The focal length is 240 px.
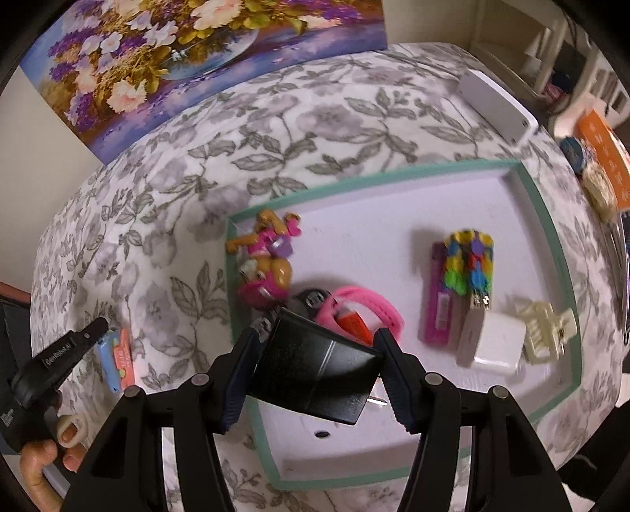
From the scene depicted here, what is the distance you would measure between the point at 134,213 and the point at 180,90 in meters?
0.221

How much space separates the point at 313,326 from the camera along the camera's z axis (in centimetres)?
9.4

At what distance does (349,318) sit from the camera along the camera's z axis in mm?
163

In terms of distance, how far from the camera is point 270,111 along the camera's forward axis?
0.836ft

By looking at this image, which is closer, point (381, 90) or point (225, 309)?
point (225, 309)

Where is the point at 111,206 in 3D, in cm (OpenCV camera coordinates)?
(-33.5, -10.7, 28.6)

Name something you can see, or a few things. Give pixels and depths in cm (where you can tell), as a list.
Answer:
- purple lighter [437,299]: 16.2 cm
- flower painting [177,51]
- pink strap [378,311]: 17.0 cm
- black plug block [315,374]: 8.9 cm
- white box [496,102]
- white charger [496,347]: 11.7 cm

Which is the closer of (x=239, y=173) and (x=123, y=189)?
(x=239, y=173)

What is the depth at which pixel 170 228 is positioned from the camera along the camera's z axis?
239 millimetres

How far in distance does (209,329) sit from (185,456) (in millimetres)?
177

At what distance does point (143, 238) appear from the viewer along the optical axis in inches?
9.69

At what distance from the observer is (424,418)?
0.057m

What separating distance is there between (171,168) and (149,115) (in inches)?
7.17

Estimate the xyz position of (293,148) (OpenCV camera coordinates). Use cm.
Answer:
(-2.2, -12.9, 23.3)

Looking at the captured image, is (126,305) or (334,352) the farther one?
(126,305)

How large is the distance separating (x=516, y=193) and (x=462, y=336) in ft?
0.545

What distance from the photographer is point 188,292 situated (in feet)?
0.709

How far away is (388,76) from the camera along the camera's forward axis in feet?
0.798
